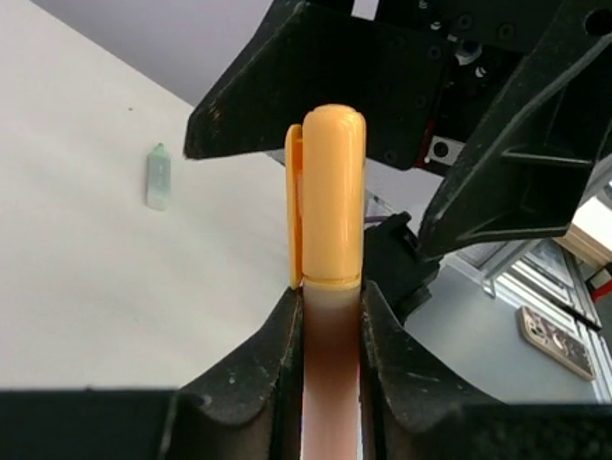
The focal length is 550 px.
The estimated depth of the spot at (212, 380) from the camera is 3 inches.
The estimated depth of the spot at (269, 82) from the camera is 7 inches.
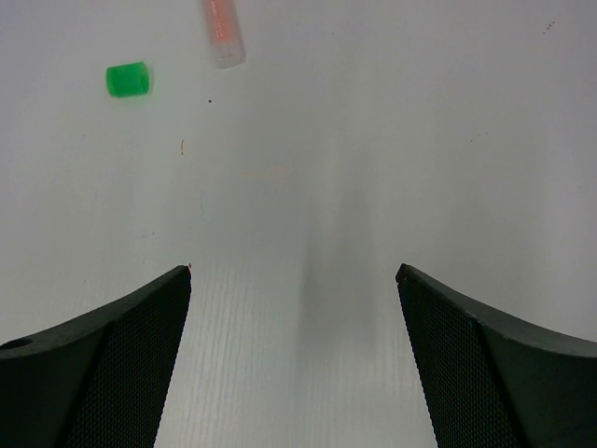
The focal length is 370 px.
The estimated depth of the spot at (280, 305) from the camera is 11 inches.
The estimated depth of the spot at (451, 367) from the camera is 4 inches.
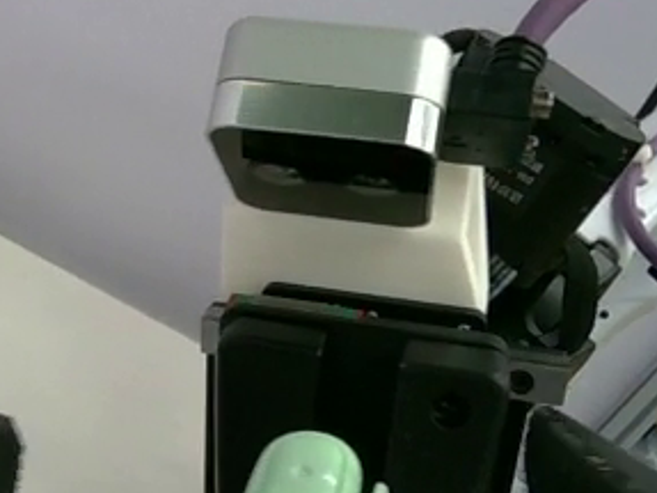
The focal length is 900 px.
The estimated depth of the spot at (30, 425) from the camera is 25 inches.
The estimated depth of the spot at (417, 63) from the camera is 6 inches.
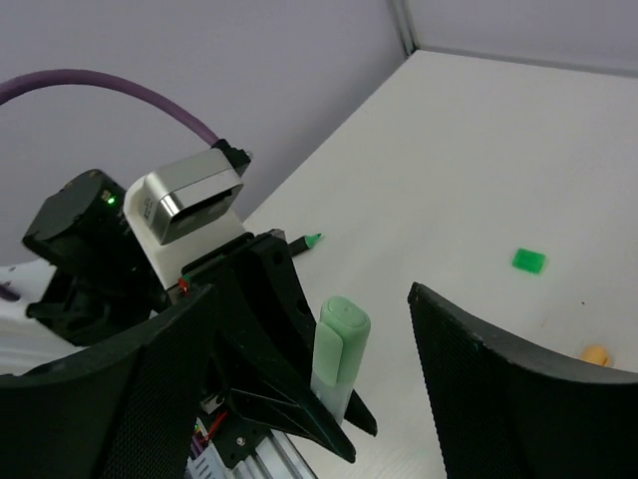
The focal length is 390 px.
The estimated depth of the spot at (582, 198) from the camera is 19 inches.
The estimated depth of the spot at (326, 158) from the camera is 30 inches.
